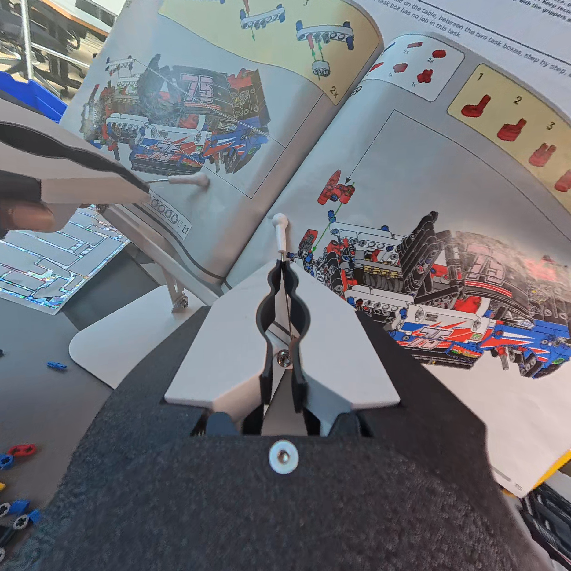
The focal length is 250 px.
Estimate the distance between the camera and the shiny sticker sheet at (39, 270).
11.7 in
Looking at this photo, is the blue pin at (57, 366) or the point at (4, 275) farther from where the picture was taken?
the point at (4, 275)
How far off is the point at (256, 71) from whoever took this picture?
6.6 in
